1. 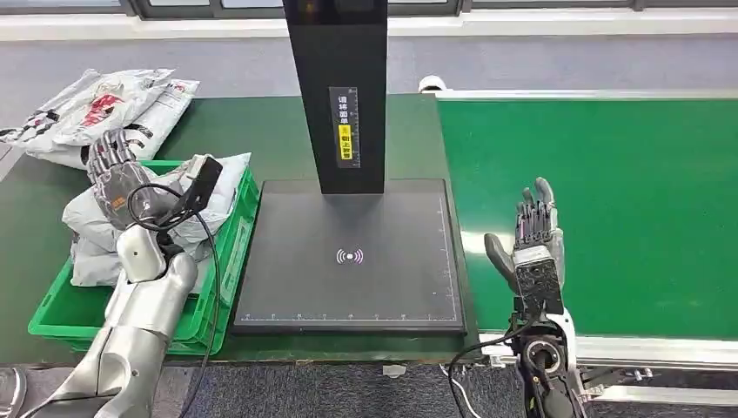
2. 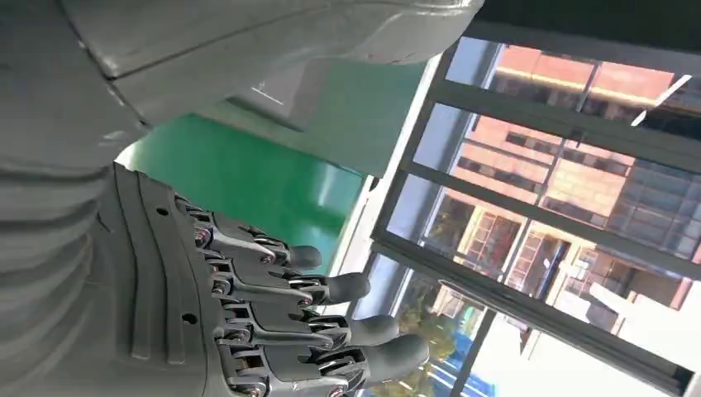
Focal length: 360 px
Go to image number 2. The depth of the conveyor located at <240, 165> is 41.3 cm.
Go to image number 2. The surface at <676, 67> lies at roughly 25.3 cm from the camera.
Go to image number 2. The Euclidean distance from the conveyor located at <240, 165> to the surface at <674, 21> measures 39.6 cm.
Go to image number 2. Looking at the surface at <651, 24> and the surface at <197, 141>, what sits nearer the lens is the surface at <651, 24>.
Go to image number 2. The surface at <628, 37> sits 25.4 cm from the camera.
